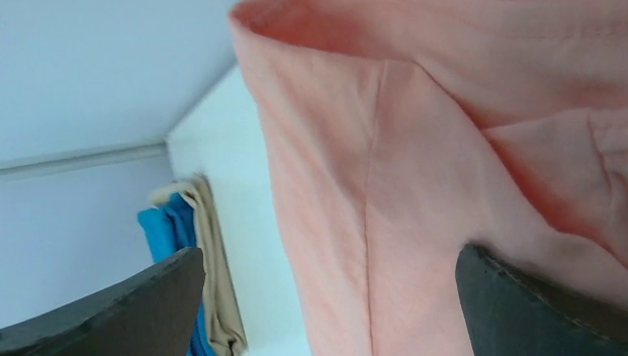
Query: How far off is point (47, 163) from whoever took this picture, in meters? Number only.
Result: 0.726
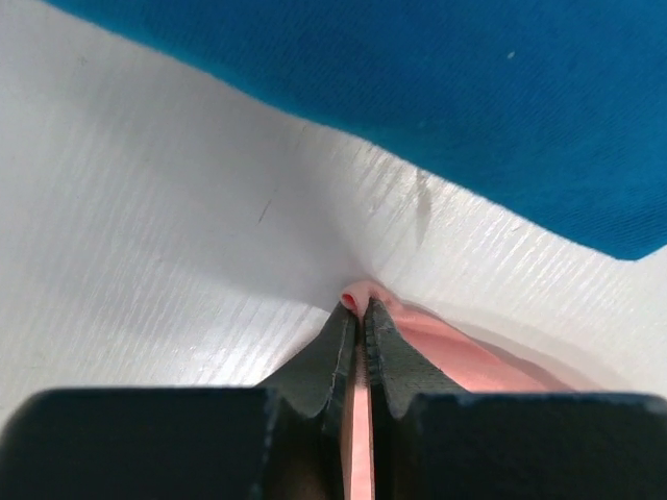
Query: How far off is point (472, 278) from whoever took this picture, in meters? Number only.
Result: 0.152
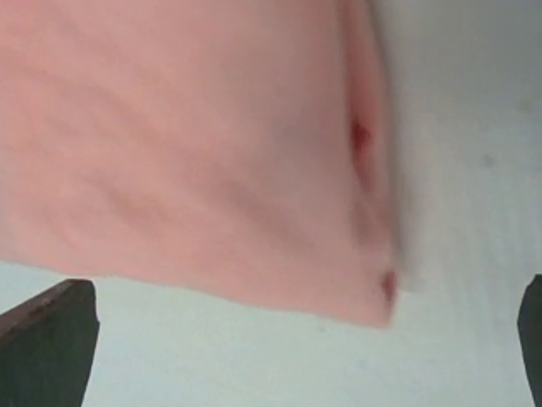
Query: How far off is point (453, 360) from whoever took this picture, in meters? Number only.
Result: 0.204
